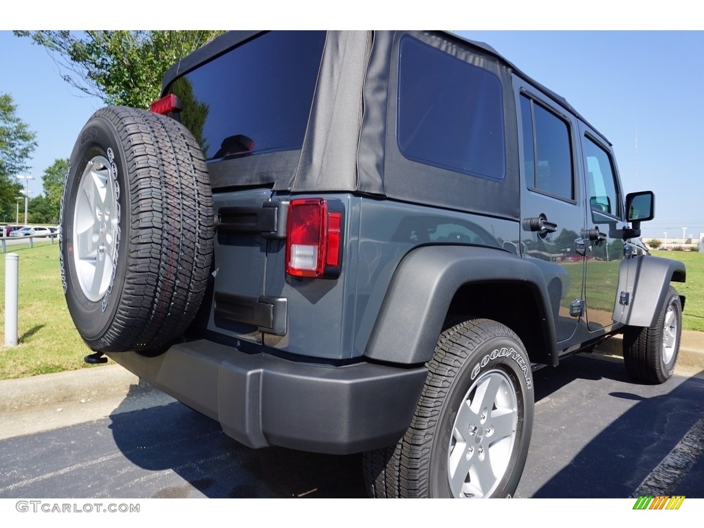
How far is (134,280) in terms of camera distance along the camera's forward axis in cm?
173

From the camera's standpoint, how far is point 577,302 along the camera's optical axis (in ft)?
10.0

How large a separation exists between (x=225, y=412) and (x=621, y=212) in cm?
367

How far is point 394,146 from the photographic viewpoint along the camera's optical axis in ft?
5.99

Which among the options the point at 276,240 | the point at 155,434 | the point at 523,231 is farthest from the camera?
the point at 155,434

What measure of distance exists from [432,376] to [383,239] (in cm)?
54

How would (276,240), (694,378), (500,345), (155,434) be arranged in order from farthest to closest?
(694,378) > (155,434) > (500,345) > (276,240)

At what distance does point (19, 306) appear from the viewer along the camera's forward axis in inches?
240

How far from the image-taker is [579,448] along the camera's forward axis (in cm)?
295

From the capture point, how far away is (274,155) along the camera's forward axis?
1.88 meters

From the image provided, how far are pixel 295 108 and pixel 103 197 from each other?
900 mm

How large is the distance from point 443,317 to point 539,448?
1.66 meters

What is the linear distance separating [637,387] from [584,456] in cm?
181

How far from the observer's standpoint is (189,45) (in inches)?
253

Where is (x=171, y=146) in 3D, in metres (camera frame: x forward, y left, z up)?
(1.86, 0.67, 0.44)

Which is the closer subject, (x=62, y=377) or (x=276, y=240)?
(x=276, y=240)

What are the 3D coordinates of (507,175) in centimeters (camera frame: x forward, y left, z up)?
(239, -74, 42)

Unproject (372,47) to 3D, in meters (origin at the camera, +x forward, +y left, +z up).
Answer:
(1.81, -0.07, 0.78)

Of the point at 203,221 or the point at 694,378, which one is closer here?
the point at 203,221

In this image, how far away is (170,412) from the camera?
3.39m

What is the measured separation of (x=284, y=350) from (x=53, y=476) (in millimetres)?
1643

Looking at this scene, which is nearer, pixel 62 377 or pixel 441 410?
pixel 441 410

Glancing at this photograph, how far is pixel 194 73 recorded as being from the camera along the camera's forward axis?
2.62 meters
